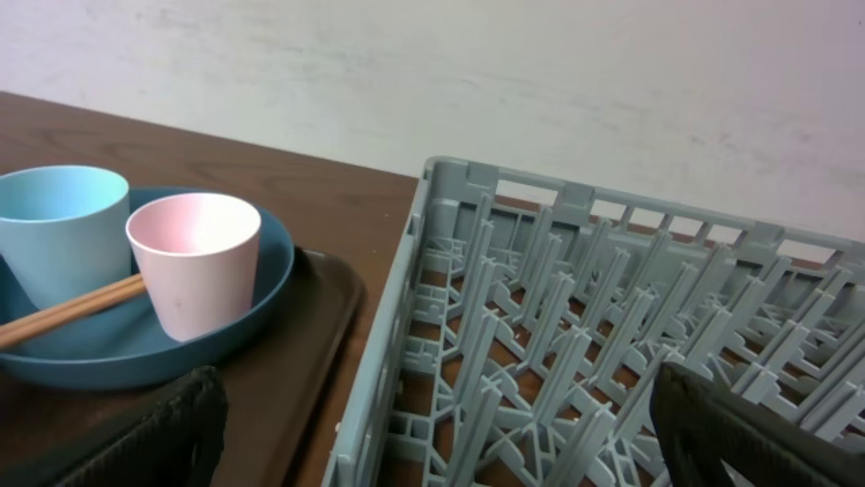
Operator: Of right or left, which half of the picture contains the part of the dark-blue plate at pixel (100, 365)?
A. left
B. right
Robot: A
Operator: Moving the dark-blue plate at pixel (100, 365) away from the photo's centre by pulling: which side is the puller on, right or left?
A. right
B. left
Robot: B
Operator: Moving sideways, through which edge could the pink cup at pixel (193, 229) leave the frame after the shorter trip: right or left?
A. left
B. right
Robot: A
